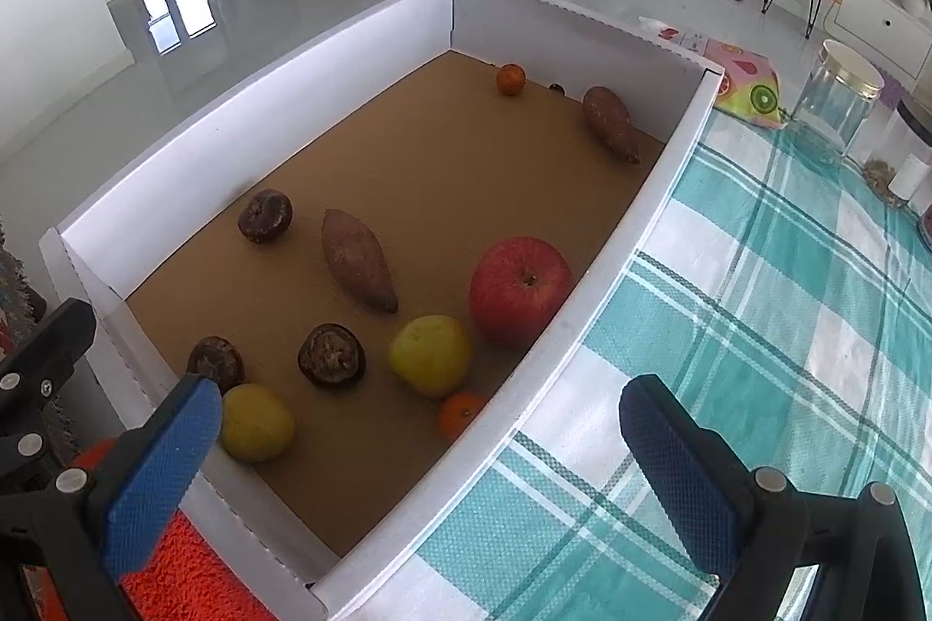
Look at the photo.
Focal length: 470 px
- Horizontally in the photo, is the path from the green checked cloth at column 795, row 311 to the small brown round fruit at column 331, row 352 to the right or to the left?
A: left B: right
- A
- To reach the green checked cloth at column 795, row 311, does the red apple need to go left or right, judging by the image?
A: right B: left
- A
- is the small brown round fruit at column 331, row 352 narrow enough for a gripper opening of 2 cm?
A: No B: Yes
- A
